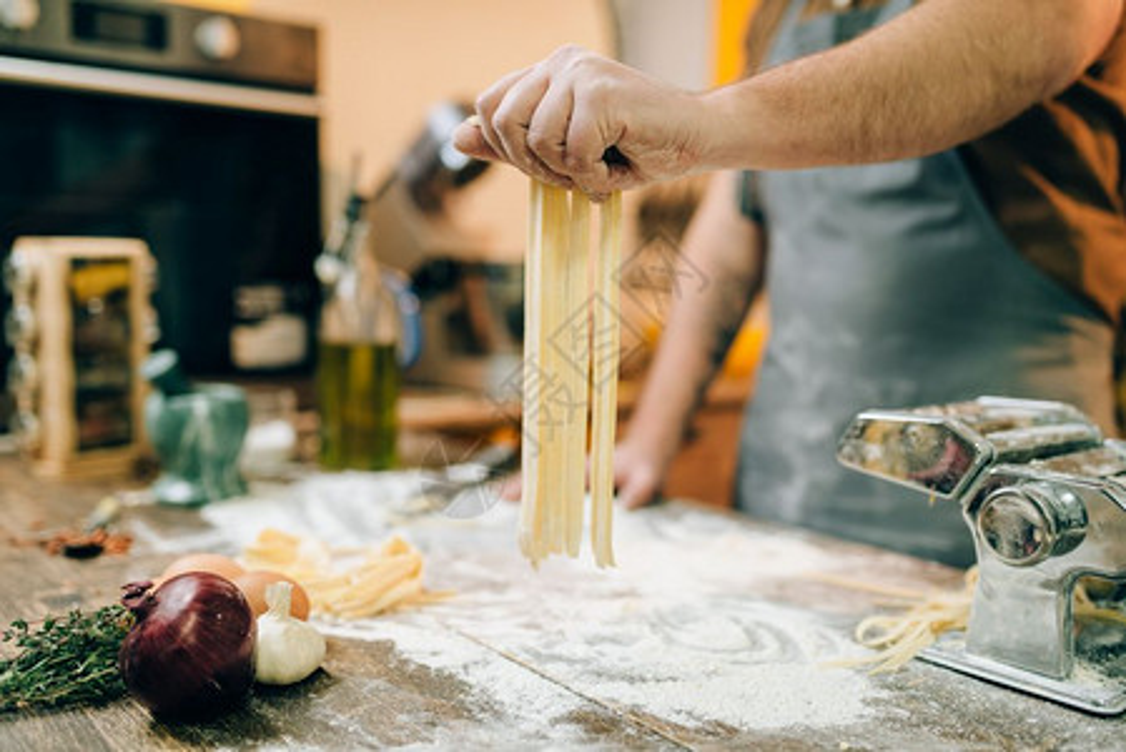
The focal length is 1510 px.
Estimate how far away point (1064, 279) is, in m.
1.26
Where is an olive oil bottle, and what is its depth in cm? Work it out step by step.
Location: (357, 352)
Opposite edges: (352, 194), (364, 470)
Span in the image = √((364 − 352)² + (470 − 194)²) = 276 px
True span ≈ 27.1 cm
Depth = focal length × true span / span in the image = 1510 × 27.1 / 276 = 148.3 cm
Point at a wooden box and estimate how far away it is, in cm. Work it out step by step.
Location: (81, 352)
Opposite edges: (78, 477), (81, 239)
Span in the image = √((81 − 78)² + (477 − 239)²) = 238 px
True span ≈ 22.7 cm
Depth = focal length × true span / span in the image = 1510 × 22.7 / 238 = 144.0 cm
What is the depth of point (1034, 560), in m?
0.90
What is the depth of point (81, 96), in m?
1.57
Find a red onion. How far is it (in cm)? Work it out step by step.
Location: (189, 645)
Opposite edges: (186, 715), (191, 572)
Span in the image = √((191 − 186)² + (715 − 572)²) = 143 px
True span ≈ 8.0 cm
Depth = focal length × true span / span in the image = 1510 × 8.0 / 143 = 84.5 cm
